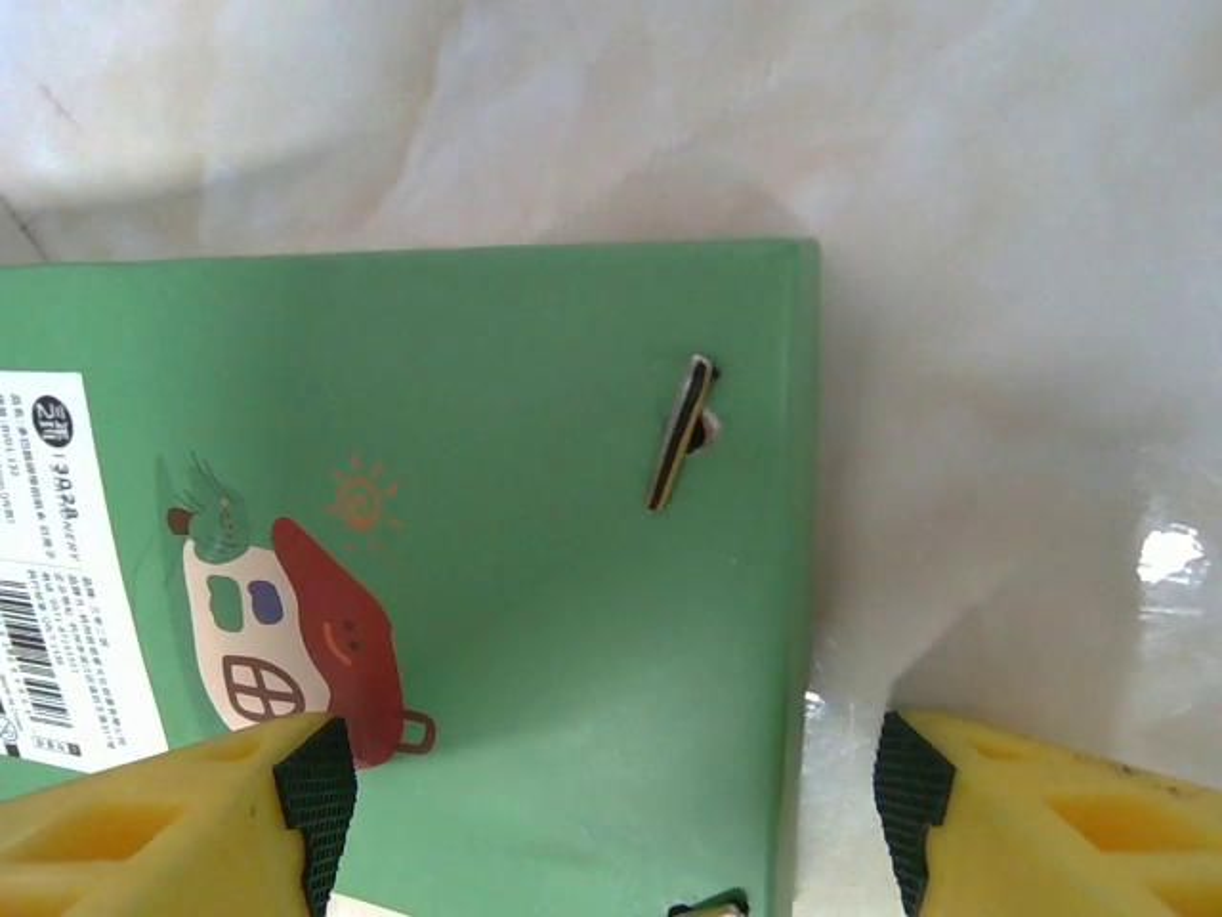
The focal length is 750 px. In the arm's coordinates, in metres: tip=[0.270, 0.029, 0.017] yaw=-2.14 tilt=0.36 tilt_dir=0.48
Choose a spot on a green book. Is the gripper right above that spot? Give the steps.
Green book: at (478, 505)
Where the gripper would land: (616, 750)
Offset right in the picture ≈ -0.013 m
Offset up in the picture ≈ 0.033 m
Picture right, in the arm's axes = (cos(yaw), sin(yaw)) = (cos(-2.14), sin(-2.14)) = (-0.539, -0.842)
Picture up, in the arm's axes = (-sin(yaw), cos(yaw)) = (0.842, -0.539)
Move = offset right × picture right + offset up × picture up = -0.013 × (-0.539, -0.842) + 0.033 × (0.842, -0.539) = (0.035, -0.007) m
New position = tip + move = (0.270, 0.029) + (0.035, -0.007) = (0.305, 0.022) m
Distance to move = √(0.035² + (-0.007)²) = 0.036 m
Lined up (within 0.02 m)? 0.036 ≥ 0.02, so no
